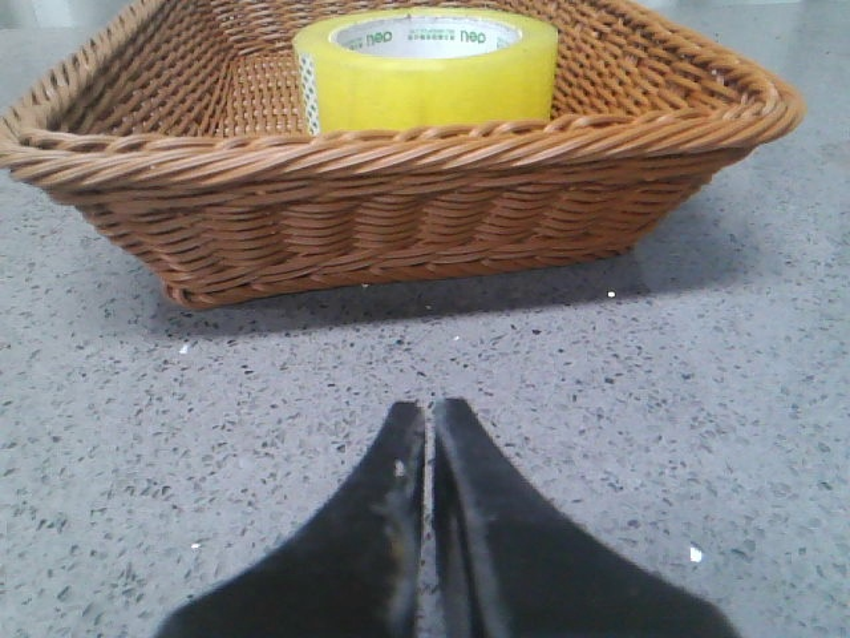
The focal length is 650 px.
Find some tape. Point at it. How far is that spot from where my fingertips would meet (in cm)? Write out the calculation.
Where the fingertips would meet: pixel (423, 478), depth ≈ 11.6 cm
Tape: pixel (396, 69), depth ≈ 24.1 cm
Forward = object depth - fingertip depth = 24.1 - 11.6 = 12.5 cm
Right of the fingertips ≈ -1.0 cm
Down from the fingertips ≈ -11.5 cm
Straight-line distance = sqrt(forward^2 + right^2 + down^2) = sqrt(12.5^2 + (-1.0)^2 + (-11.5)^2) = 17.0 cm
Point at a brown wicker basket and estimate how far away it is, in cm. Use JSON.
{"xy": [412, 213], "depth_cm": 20.0}
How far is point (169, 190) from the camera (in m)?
0.171
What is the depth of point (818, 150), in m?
0.340
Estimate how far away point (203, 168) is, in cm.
16.6
